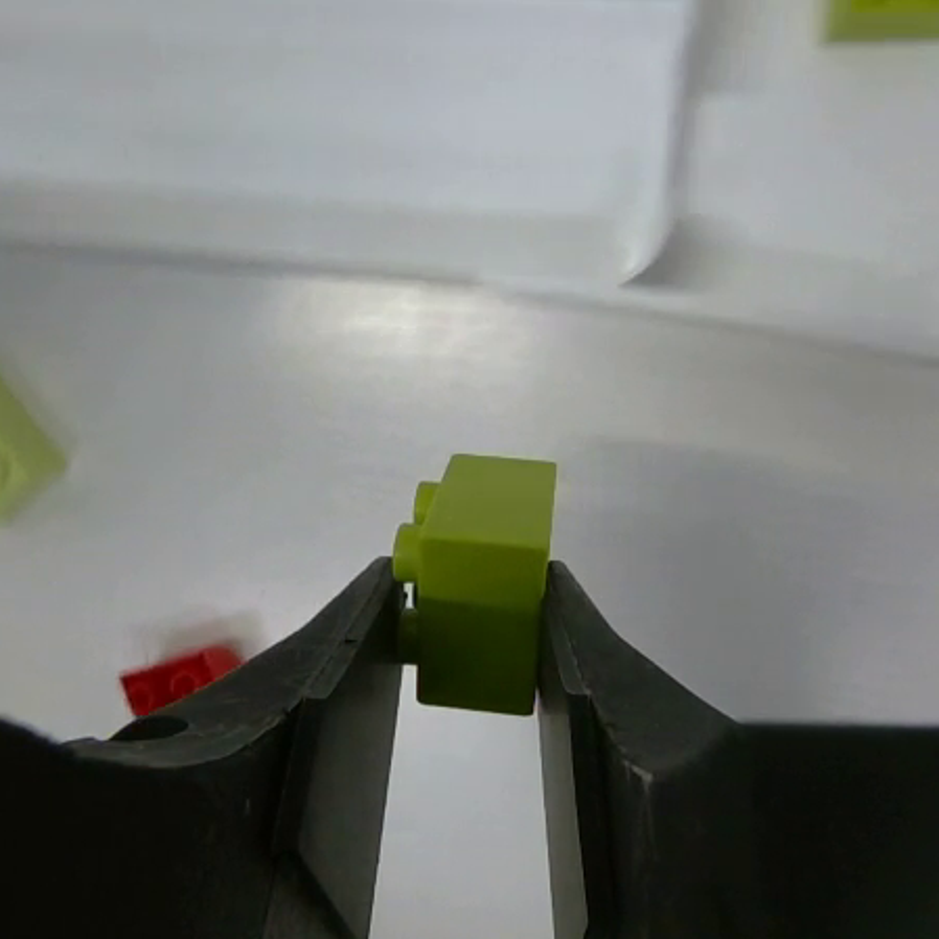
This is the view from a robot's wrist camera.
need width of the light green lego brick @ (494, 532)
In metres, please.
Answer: 0.023
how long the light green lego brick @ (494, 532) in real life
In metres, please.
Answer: 0.042
